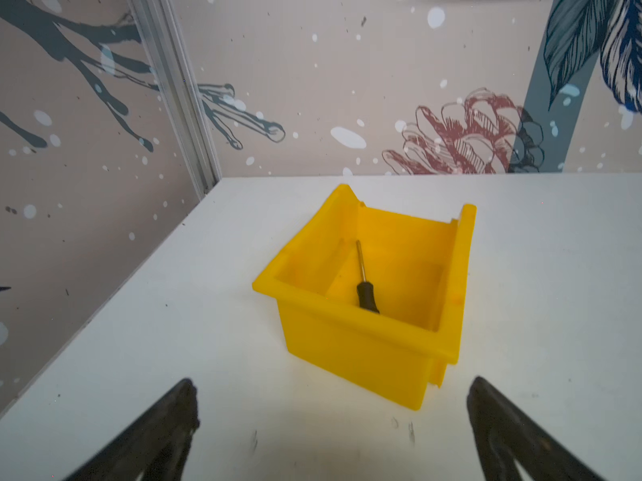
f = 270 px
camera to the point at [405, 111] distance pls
Estimated at 17.3in.
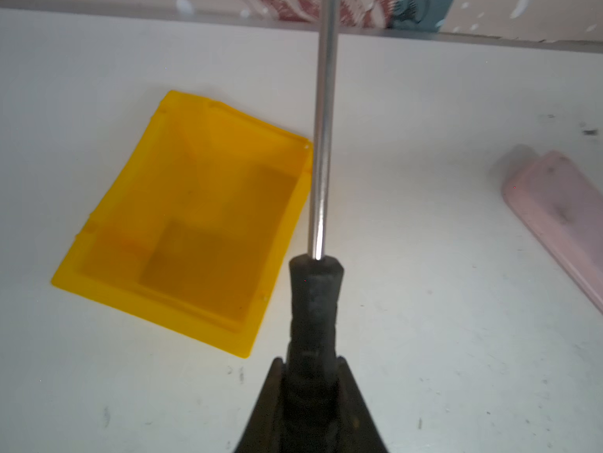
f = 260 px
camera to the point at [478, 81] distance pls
Estimated at 13.9in.
